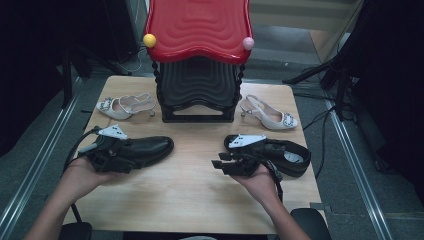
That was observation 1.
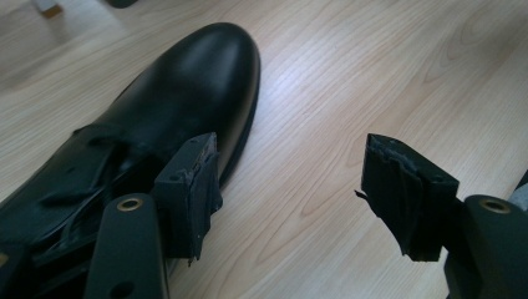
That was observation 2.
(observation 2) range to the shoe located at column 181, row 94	17 centimeters
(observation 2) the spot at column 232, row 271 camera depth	19 centimeters
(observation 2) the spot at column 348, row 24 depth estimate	28 centimeters
